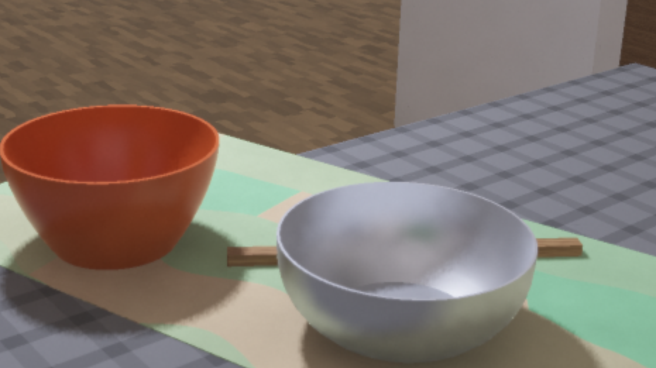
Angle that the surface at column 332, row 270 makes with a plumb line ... 45 deg
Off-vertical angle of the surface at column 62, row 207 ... 14 deg
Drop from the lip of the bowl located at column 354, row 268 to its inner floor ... 49 millimetres
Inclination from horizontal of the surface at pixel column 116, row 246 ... 63 deg
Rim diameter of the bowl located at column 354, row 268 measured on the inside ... 129 millimetres
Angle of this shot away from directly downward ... 66 deg
